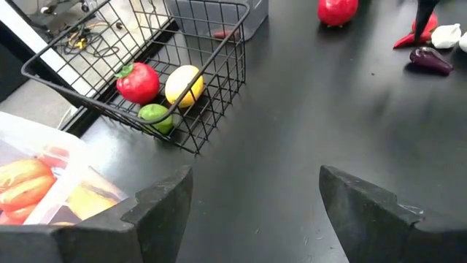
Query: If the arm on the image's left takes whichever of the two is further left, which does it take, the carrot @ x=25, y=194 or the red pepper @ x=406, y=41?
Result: the carrot
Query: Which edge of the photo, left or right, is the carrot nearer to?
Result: left
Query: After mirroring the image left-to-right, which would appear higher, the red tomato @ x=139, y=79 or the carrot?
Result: the red tomato
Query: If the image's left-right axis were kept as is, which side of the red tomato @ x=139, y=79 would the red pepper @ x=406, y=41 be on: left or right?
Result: right
